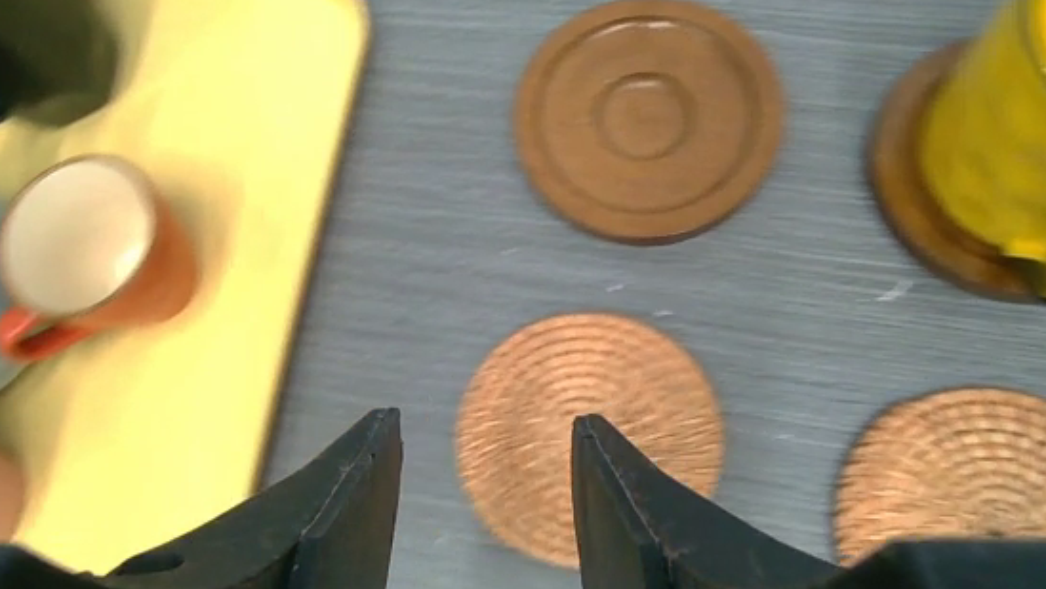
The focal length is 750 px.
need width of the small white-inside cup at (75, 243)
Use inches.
2.5 in
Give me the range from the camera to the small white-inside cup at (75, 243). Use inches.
11.0 in
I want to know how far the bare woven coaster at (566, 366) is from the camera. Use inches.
11.4 in
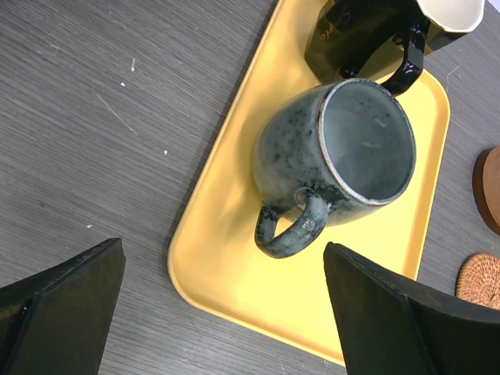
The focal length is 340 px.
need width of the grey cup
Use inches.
4.2 in
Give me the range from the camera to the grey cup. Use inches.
7.6 in
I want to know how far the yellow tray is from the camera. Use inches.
9.7 in
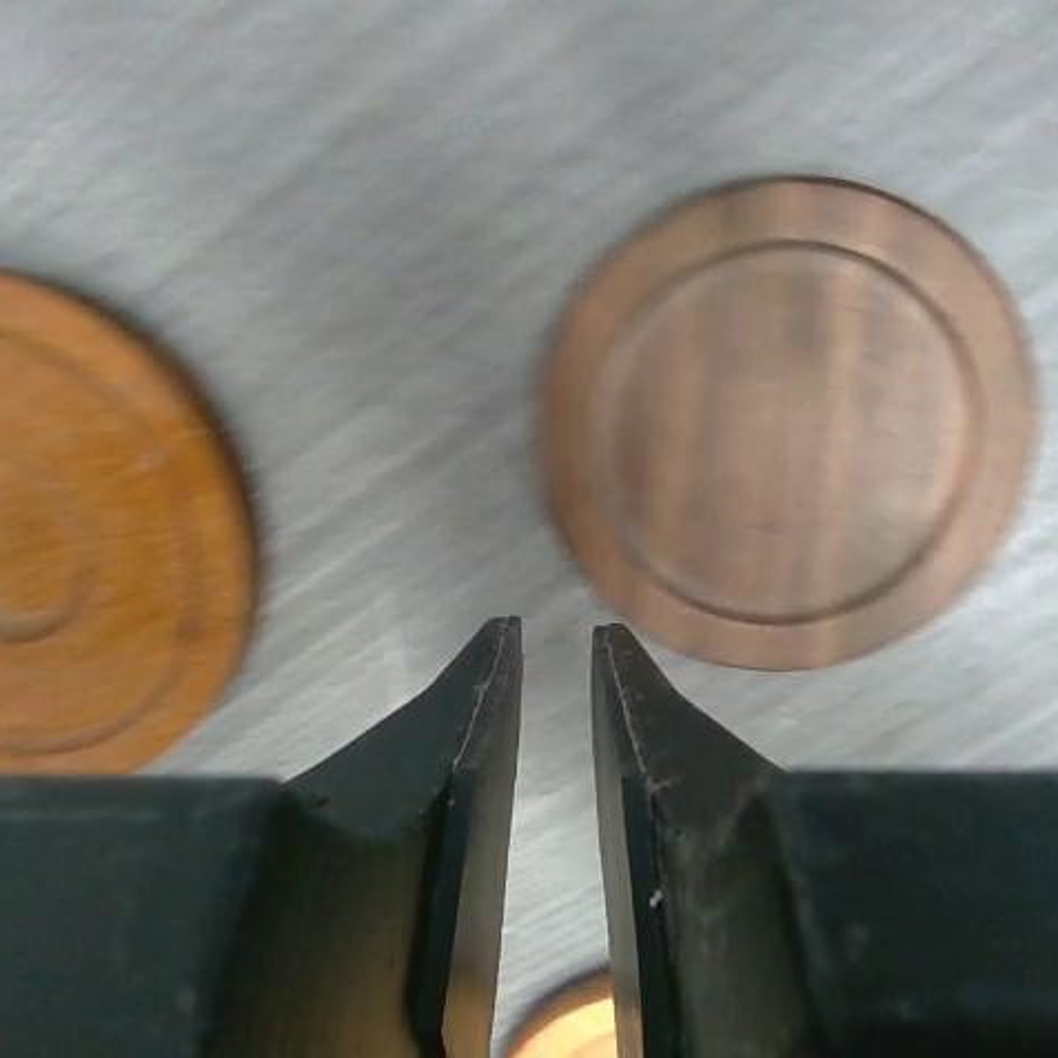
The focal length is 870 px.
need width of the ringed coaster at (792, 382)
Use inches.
3.6 in
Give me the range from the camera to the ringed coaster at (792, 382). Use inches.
6.3 in
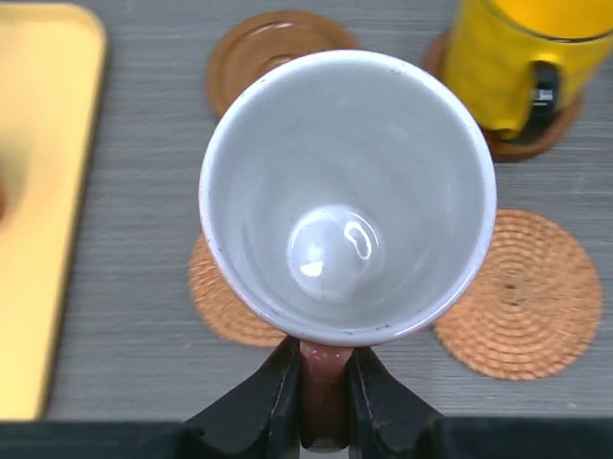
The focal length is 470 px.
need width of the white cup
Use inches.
2.6 in
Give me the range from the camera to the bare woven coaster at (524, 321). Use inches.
10.8 in
